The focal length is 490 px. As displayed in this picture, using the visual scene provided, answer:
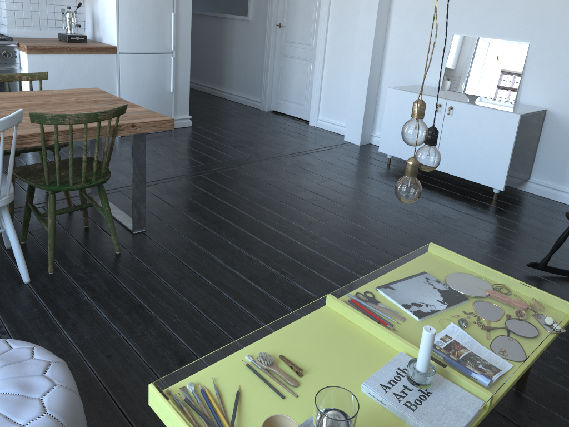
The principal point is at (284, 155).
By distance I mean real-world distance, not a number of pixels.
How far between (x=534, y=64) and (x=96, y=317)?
378 centimetres

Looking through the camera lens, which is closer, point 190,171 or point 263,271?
point 263,271

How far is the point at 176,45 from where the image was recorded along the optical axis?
5086mm

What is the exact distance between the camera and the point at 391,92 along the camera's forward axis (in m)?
4.46

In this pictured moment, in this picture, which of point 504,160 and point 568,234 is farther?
point 504,160

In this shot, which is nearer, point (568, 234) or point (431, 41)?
point (568, 234)

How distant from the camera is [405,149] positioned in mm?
4432

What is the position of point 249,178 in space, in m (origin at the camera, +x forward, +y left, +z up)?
(3.99, 0.28, -0.19)

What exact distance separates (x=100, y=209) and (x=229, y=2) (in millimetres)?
4774

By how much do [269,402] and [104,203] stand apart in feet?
25.9

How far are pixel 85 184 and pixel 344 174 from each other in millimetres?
2410

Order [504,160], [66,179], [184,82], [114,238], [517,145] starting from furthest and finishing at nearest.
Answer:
[517,145]
[184,82]
[504,160]
[114,238]
[66,179]

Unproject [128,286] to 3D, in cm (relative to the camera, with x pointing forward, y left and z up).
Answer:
(239, 76, -64)

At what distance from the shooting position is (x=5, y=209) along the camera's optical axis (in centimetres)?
225

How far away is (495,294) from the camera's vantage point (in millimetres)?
8920

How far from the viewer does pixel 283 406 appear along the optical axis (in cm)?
919

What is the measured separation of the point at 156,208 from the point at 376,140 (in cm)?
280

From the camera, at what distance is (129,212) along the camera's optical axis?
10.5 feet

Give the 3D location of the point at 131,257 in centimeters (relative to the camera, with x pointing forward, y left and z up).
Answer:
(265, 83, -55)

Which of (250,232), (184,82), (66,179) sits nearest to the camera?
(66,179)

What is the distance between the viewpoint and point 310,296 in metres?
2.42

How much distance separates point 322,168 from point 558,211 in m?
1.92

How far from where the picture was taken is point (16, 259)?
2.30 meters
